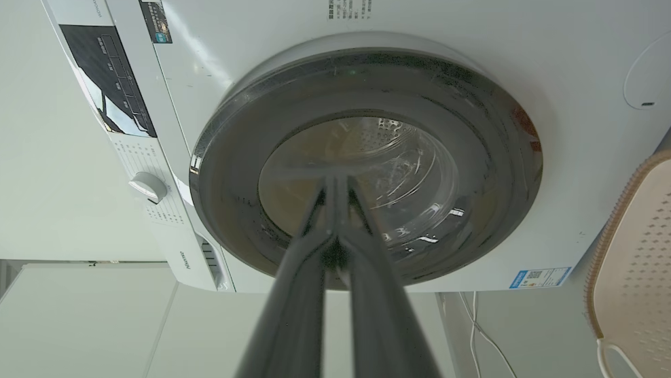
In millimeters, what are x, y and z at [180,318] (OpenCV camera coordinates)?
(-673, 561, 1470)

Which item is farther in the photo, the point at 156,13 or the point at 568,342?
the point at 568,342

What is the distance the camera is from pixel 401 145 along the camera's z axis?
0.544 meters

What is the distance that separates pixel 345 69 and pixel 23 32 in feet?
3.793

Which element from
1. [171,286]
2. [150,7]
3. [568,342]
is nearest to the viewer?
[150,7]

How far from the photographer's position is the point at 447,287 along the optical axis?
73.1 centimetres

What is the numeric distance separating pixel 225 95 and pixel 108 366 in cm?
146.7

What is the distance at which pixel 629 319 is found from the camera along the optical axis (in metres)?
0.483

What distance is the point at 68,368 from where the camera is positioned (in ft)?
4.413

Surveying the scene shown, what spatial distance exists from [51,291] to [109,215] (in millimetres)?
572

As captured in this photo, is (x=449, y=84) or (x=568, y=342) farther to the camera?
(x=568, y=342)

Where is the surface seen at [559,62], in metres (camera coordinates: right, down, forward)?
(0.275, -0.155, 0.400)

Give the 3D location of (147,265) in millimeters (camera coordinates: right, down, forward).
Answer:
(-943, 381, 1672)

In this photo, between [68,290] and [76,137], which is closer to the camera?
[76,137]

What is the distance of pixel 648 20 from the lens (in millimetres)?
369

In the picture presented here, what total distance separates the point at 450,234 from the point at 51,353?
173.4 centimetres

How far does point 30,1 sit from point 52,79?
24.6 centimetres

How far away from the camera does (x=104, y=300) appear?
1556 mm

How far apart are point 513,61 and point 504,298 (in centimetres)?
88.7

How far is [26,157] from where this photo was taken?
4.034 feet

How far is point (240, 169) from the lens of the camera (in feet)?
1.479

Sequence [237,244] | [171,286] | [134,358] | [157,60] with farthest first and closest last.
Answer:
[171,286]
[134,358]
[237,244]
[157,60]

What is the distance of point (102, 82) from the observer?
414 millimetres
